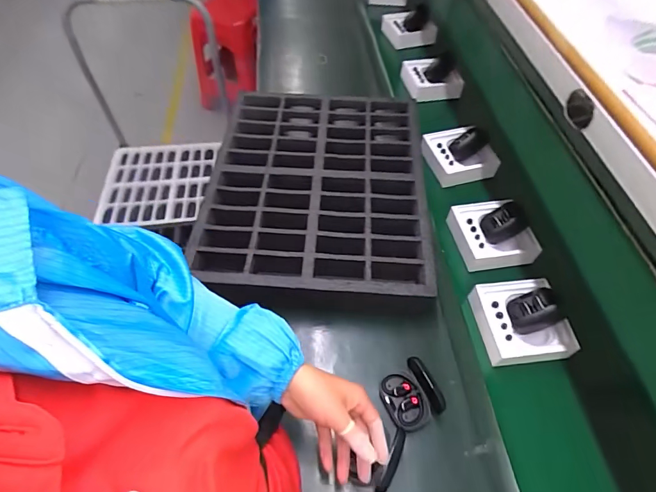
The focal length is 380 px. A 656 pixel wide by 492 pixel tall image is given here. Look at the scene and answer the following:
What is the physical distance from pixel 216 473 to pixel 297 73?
1.749 metres

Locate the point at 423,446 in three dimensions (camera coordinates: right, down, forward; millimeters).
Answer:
(150, 315, 603)

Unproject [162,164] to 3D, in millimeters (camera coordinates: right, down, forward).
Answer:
(-720, -355, 1673)

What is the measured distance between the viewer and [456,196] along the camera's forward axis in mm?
911

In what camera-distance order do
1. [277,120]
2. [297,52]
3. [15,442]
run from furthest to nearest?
[297,52] > [277,120] > [15,442]

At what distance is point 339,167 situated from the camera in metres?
0.823

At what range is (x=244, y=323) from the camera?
41.1 cm

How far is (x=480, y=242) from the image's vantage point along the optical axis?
0.764 metres

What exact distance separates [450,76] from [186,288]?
961 mm

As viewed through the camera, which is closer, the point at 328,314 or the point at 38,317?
the point at 38,317

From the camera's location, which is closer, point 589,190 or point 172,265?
point 172,265

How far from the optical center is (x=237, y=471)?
0.269 metres

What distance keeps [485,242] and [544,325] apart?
19.5 centimetres

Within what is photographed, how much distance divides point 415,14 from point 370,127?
0.680 m

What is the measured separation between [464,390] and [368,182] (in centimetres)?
42.8

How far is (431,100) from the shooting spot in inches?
44.17

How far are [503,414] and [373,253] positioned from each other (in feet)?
1.329

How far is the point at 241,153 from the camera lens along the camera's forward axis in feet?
2.768

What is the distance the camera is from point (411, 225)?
72.9 cm

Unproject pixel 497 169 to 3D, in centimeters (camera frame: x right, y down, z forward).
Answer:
(38.6, -17.4, 87.7)

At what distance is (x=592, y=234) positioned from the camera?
80.4cm

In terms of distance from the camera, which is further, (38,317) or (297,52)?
(297,52)

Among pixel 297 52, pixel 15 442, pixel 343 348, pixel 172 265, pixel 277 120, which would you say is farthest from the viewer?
pixel 297 52
